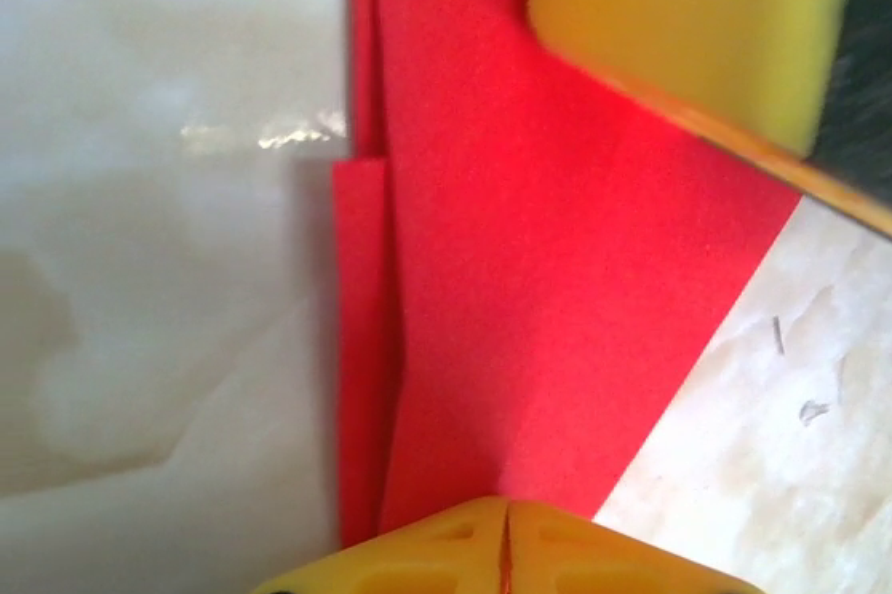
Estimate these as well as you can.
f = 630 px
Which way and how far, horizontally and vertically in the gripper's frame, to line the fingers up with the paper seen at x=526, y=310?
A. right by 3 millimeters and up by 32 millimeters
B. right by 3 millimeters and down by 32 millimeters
A
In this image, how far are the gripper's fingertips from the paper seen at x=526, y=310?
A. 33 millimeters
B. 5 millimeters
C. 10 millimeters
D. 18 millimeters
A
